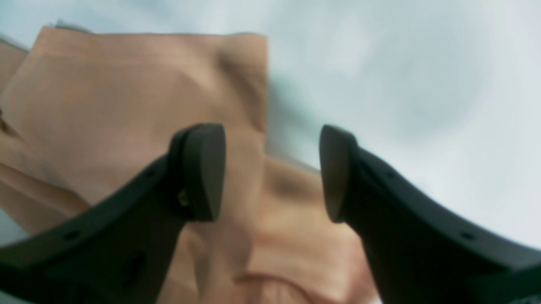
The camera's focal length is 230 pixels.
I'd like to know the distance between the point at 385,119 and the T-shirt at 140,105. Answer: around 17.7 cm
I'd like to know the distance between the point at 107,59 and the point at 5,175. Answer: around 13.5 cm
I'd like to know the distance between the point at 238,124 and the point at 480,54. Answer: around 17.9 cm
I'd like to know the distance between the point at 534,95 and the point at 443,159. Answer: around 7.5 cm
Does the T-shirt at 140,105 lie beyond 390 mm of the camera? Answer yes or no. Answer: no
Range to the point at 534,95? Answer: around 16.0 cm
